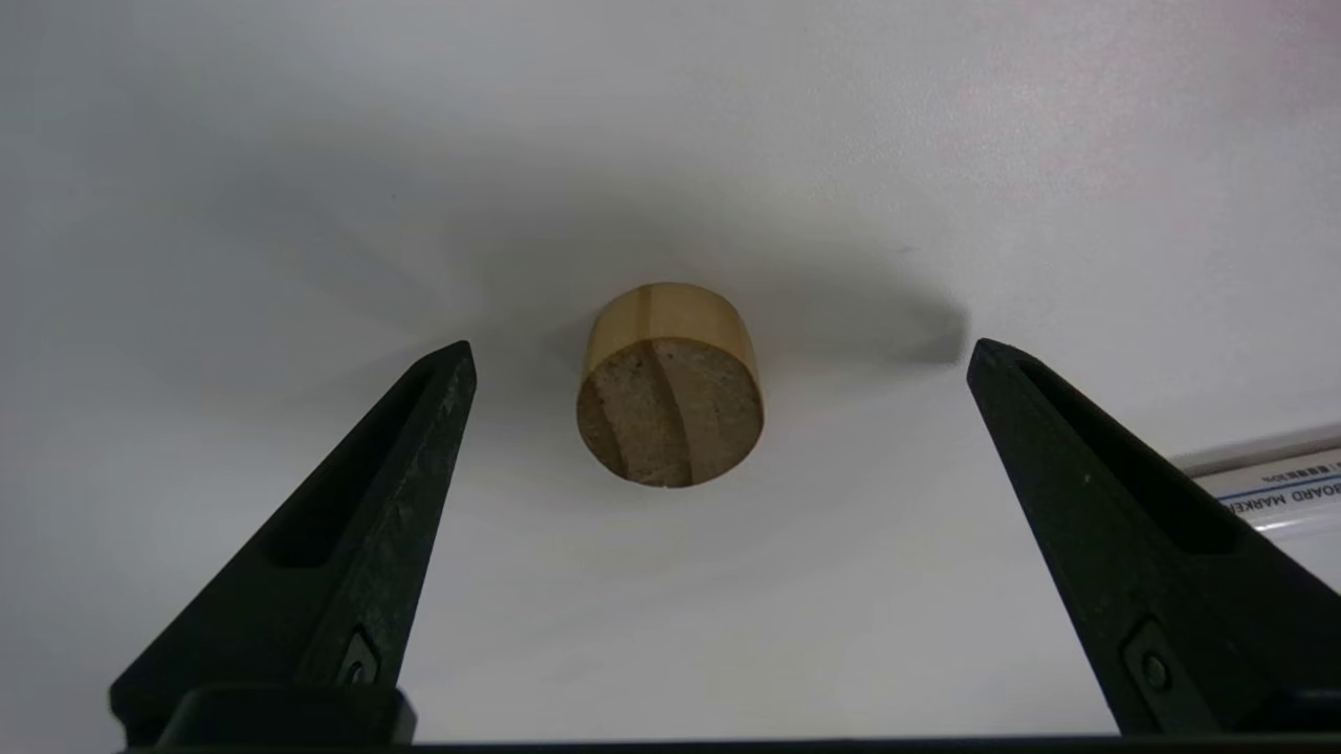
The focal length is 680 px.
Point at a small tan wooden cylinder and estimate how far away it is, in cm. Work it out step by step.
Pixel: (667, 396)
Opposite edges: (669, 283), (669, 486)
Apparent size = 486 - 283 = 203 px
Physical size ≈ 3.7 cm
Depth = focal length * physical size / apparent size = 680 * 3.7 / 203 = 12.4 cm
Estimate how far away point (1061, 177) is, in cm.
11.5
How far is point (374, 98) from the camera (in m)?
0.11
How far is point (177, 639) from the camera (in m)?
0.07
